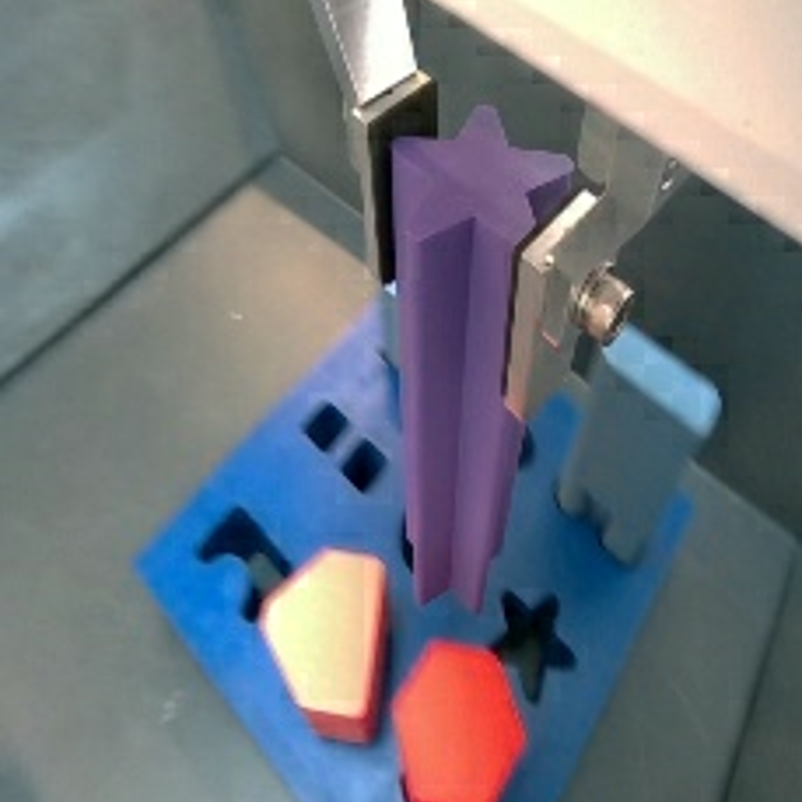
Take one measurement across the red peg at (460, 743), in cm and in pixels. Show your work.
Actual size ~ 3.9 cm
Edge pixels: (401, 753), (525, 734)
Size in the image = sqrt((525 - 401)**2 + (753 - 734)**2) = 125 px
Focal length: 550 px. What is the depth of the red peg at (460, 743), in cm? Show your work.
Depth = focal length * actual size / size in the image = 550 * 3.9 / 125 = 17.2 cm
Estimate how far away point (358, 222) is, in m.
0.49
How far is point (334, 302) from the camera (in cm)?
45.2
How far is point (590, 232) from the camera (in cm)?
10.5
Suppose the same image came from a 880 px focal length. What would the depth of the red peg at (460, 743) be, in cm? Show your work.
Depth = focal length * actual size / size in the image = 880 * 3.9 / 125 = 27.5 cm
